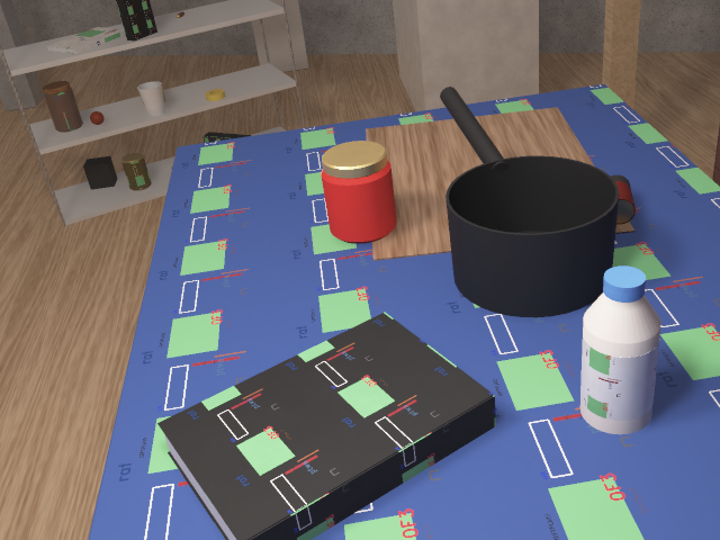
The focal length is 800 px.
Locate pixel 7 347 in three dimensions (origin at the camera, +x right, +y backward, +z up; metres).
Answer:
(-0.895, -2.063, -0.196)

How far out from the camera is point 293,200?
1056mm

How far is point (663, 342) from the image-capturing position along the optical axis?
28.45 inches

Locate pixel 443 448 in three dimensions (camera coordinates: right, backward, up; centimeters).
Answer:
(6.6, -63.1, -14.1)

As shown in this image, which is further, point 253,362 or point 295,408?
point 253,362

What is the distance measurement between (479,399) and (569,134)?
605mm

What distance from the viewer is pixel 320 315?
2.709 feet

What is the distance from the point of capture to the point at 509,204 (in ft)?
2.919

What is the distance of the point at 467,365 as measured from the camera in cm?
73.0

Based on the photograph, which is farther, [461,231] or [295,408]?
[461,231]

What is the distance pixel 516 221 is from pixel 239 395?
1.285 ft

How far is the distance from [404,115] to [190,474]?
779 mm

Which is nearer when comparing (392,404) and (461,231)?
(392,404)

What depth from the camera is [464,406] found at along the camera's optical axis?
2.080ft

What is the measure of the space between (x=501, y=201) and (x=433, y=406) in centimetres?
32.5

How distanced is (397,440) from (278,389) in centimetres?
12.3

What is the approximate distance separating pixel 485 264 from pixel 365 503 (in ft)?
0.882

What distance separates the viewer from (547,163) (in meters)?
0.858

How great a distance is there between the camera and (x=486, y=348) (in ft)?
2.452

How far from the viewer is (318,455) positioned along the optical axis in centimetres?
60.9

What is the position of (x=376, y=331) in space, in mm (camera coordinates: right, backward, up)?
(15, -733, -56)
